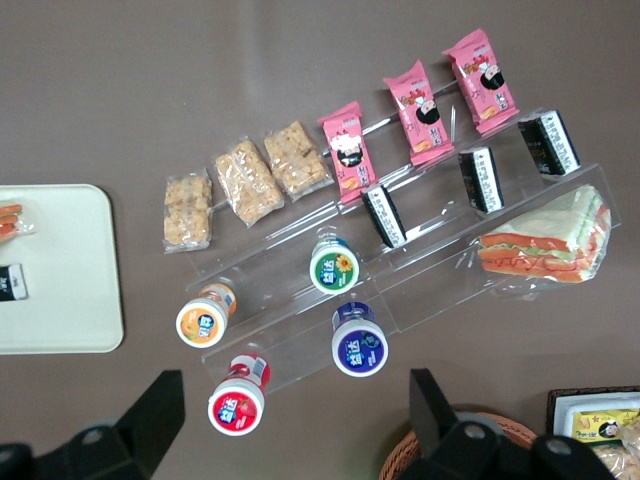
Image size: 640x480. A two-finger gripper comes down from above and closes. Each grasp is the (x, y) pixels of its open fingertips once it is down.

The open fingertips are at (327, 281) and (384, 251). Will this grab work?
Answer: No

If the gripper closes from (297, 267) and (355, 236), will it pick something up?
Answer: Yes

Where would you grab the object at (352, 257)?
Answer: [[302, 268], [364, 261]]

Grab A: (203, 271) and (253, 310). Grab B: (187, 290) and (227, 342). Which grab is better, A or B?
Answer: B

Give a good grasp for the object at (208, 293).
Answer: [[182, 297], [231, 336]]

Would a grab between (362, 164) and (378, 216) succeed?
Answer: No

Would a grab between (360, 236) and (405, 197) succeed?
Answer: Yes

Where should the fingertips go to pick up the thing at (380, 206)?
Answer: [[363, 224], [401, 206]]

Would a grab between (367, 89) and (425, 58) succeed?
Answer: No

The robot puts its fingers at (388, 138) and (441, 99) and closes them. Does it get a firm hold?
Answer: Yes

